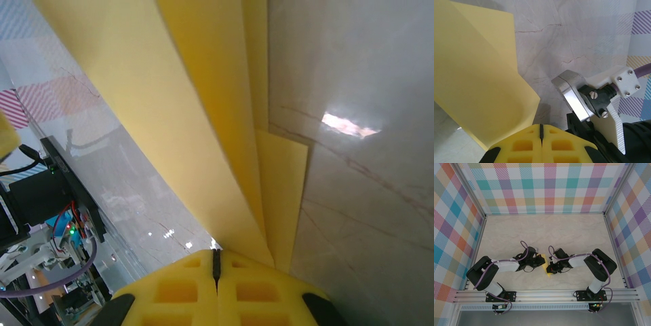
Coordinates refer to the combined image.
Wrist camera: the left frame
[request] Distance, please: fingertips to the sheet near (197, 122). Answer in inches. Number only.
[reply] 2.2
